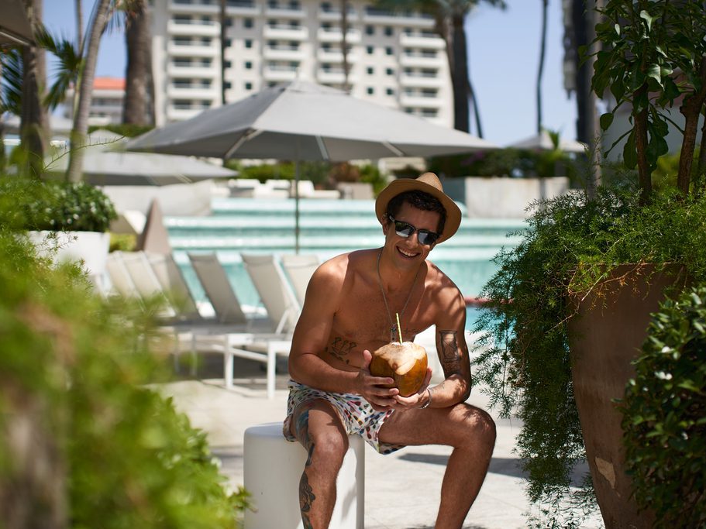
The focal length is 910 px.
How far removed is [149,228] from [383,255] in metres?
13.3

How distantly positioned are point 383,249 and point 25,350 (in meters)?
2.49

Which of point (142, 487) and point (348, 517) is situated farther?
point (348, 517)

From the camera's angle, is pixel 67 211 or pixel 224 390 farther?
pixel 67 211

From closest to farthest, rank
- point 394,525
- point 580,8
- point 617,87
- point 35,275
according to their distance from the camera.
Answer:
point 35,275
point 617,87
point 394,525
point 580,8

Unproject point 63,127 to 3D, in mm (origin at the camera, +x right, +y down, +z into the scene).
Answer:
(-5445, -2577, 17218)

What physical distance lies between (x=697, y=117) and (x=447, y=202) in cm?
90

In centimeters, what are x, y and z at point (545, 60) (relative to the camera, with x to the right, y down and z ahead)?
(965, -1019, 4570)

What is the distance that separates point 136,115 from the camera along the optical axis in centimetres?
2364

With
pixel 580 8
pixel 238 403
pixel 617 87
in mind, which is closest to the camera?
pixel 617 87

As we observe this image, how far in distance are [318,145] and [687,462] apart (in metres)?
8.26

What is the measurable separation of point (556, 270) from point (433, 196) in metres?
0.66

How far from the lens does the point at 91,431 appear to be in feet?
3.56

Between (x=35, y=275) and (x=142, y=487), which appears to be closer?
(x=142, y=487)

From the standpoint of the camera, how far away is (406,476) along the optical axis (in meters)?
4.69

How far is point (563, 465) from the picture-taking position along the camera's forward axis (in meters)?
3.22

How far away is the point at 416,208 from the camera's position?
333 cm

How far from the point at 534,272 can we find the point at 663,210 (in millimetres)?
447

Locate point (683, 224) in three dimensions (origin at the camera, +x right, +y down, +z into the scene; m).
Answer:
(0.95, -0.12, 2.64)

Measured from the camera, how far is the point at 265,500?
125 inches

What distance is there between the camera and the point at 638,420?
85.2 inches

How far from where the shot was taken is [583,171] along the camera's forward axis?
11.3ft

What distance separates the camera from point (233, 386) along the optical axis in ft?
24.9
